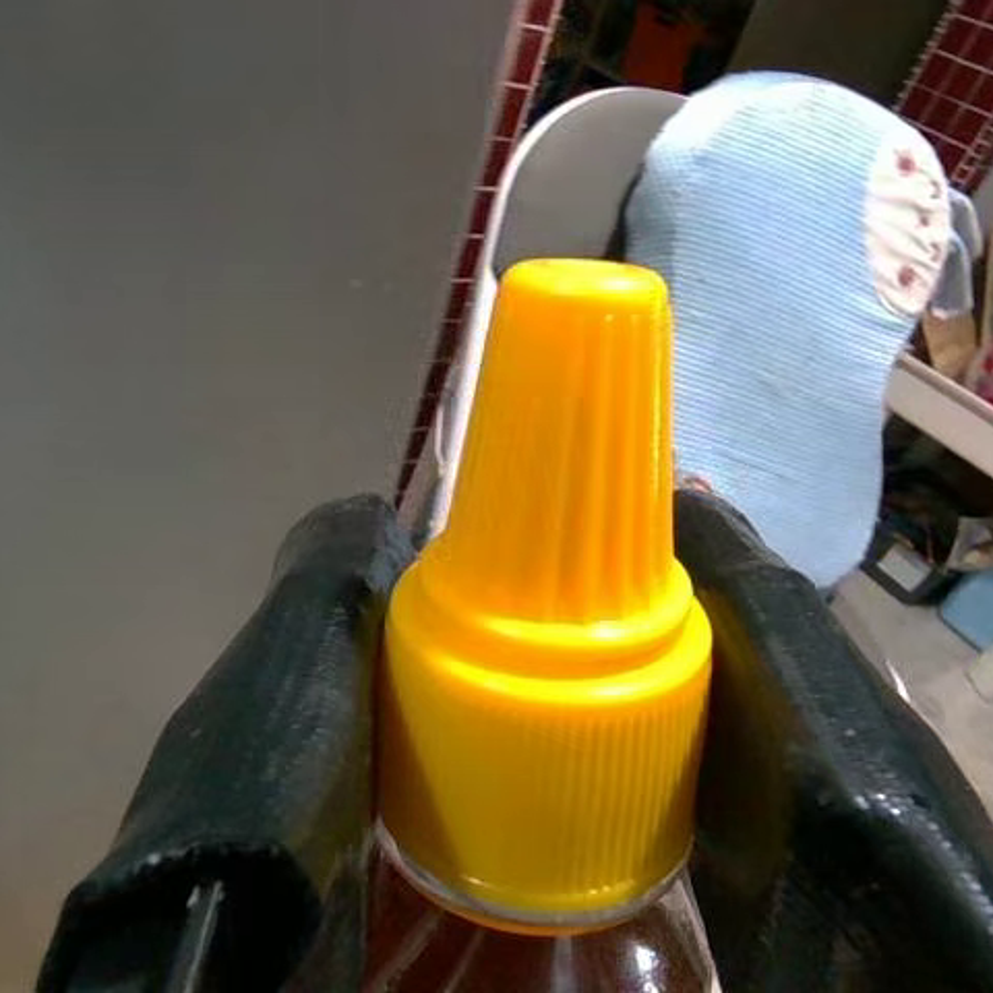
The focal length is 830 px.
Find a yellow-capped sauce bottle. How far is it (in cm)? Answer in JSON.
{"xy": [549, 619], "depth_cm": 6.5}
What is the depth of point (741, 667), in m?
0.067
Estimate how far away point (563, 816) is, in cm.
6.6
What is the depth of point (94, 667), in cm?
34.5
